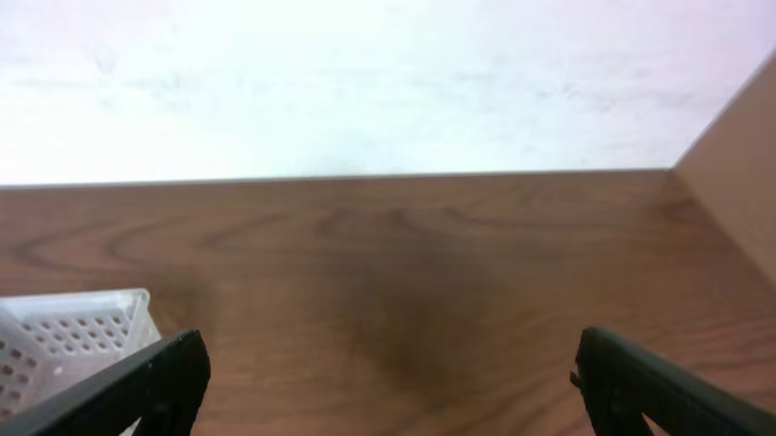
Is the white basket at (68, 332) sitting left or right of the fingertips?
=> That's left.
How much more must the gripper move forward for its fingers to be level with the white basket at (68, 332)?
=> I'd say 7 in.
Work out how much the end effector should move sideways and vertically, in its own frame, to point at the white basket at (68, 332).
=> It's 10 in left and 6 in down.
